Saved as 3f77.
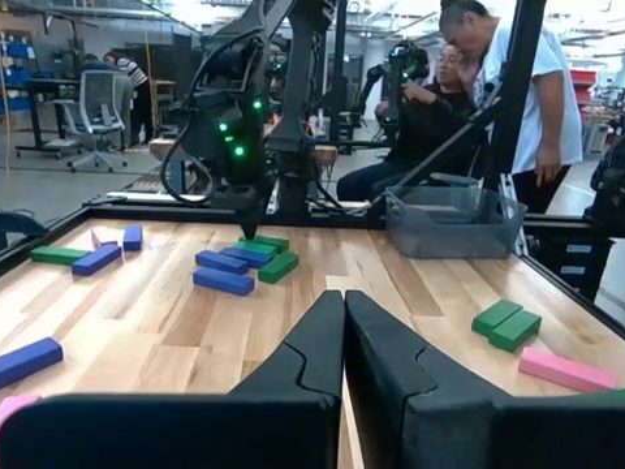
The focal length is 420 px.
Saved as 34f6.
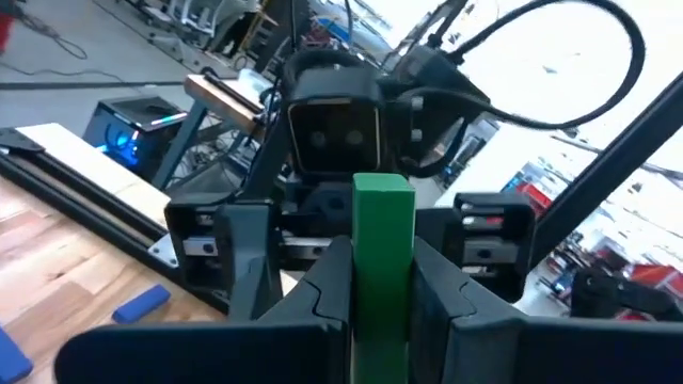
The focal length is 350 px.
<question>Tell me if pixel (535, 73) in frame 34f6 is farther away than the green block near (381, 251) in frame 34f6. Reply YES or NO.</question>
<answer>YES.</answer>
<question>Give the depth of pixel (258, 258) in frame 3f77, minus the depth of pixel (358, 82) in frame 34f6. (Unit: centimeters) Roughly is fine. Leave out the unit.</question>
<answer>42</answer>
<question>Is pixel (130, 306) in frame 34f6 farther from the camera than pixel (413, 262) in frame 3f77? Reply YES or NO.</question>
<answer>NO.</answer>
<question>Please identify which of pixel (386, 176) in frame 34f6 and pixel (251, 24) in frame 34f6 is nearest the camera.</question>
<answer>pixel (386, 176) in frame 34f6</answer>
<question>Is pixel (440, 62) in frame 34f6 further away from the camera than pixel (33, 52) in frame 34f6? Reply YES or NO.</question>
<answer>NO.</answer>
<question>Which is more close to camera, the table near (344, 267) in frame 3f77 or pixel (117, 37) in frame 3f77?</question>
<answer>table near (344, 267) in frame 3f77</answer>
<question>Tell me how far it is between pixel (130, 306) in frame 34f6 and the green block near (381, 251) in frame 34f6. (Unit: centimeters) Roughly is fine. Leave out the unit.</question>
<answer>48</answer>
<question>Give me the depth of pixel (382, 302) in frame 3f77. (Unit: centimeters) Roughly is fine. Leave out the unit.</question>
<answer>51</answer>
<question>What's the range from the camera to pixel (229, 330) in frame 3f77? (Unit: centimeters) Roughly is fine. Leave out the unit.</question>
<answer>44</answer>
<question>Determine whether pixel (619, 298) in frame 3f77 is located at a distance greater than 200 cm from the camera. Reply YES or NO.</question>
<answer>YES.</answer>
